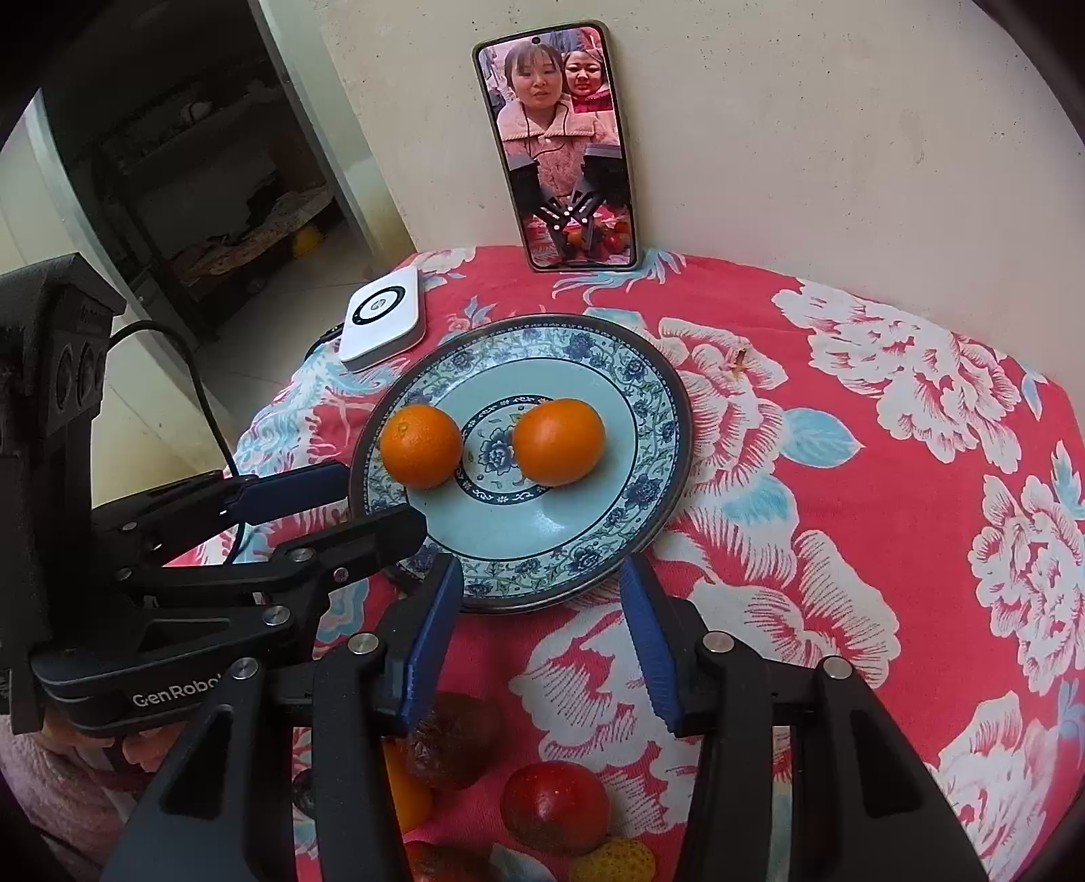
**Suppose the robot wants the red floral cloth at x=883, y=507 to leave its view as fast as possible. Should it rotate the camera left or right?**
left

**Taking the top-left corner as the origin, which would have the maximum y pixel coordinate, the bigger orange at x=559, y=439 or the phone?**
the bigger orange

